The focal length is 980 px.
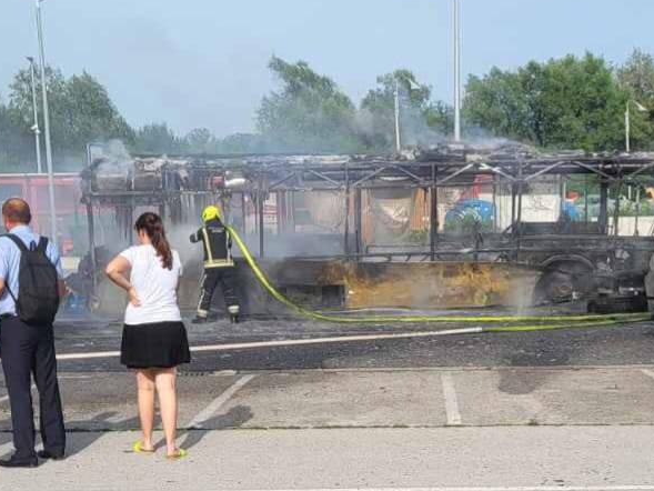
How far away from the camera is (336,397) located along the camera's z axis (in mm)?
8879

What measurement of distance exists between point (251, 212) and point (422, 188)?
340cm

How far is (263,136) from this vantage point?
5401cm

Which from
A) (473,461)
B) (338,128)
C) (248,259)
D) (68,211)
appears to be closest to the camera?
(473,461)

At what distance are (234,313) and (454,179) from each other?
420cm

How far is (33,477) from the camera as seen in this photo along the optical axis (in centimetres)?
627

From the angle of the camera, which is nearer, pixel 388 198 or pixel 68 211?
pixel 388 198

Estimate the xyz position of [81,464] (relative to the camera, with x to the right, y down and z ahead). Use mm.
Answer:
(-1587, 1420, 6509)

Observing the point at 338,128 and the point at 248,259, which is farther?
the point at 338,128

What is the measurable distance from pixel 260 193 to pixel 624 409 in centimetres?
935

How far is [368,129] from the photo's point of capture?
5358 centimetres

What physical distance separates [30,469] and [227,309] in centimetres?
894

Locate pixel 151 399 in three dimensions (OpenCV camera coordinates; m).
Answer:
(-1.17, 1.02, 6.66)

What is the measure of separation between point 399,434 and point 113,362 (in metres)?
5.11

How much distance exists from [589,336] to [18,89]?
6485 centimetres

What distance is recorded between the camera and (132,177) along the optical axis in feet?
55.2

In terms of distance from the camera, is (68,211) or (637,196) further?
(68,211)

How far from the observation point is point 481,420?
25.2ft

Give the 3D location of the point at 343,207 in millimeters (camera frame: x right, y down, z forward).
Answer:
(306, -696, 17744)

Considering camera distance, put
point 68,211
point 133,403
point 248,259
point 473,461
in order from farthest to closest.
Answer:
point 68,211 > point 248,259 > point 133,403 > point 473,461

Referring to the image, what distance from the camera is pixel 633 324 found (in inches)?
544

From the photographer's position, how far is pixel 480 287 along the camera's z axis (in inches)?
617

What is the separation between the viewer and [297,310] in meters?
15.4
